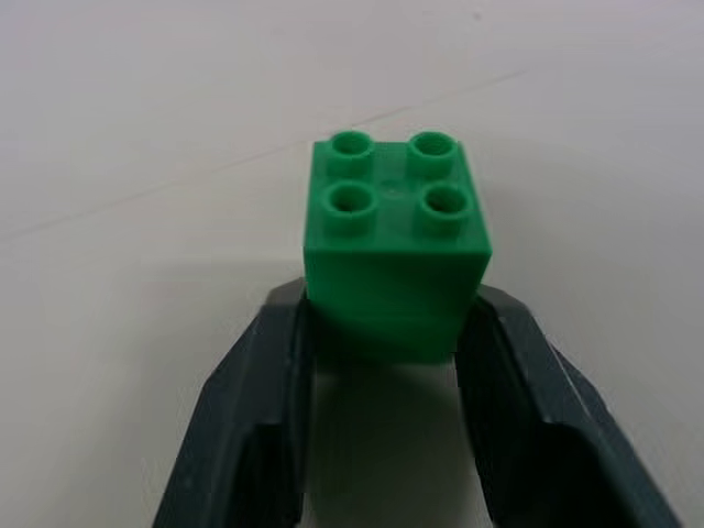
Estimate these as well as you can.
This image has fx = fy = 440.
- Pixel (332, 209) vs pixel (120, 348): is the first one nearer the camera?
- yes
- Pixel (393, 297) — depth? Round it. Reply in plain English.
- Somewhere near 8 centimetres.
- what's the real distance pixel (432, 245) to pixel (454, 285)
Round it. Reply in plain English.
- Just about 1 centimetre.
